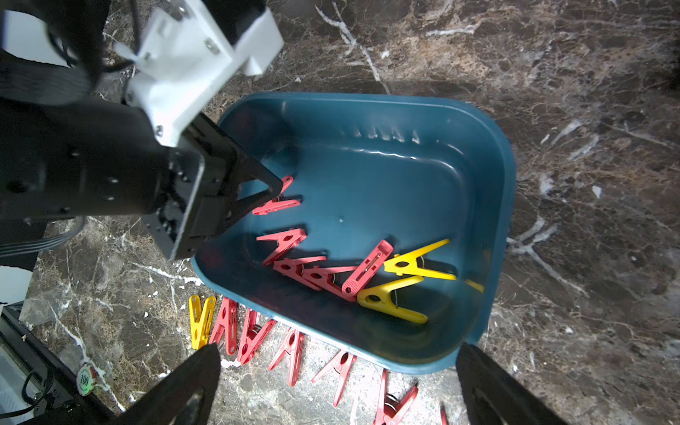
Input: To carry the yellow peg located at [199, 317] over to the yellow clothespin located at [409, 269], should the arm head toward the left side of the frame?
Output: No.
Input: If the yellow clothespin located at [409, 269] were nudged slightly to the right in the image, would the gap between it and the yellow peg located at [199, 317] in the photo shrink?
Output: No.
